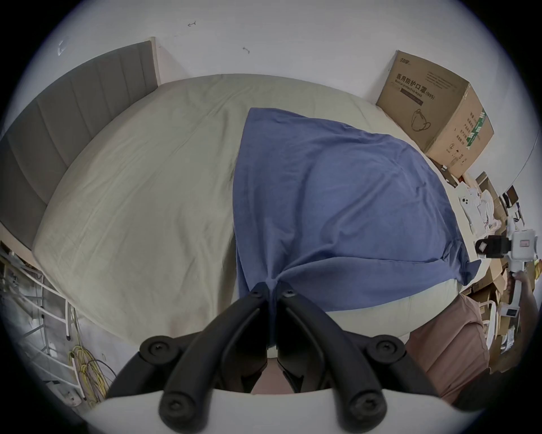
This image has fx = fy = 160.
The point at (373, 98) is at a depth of 780 mm.
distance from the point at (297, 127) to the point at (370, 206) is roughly 247 mm
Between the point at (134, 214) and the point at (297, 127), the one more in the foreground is the point at (134, 214).
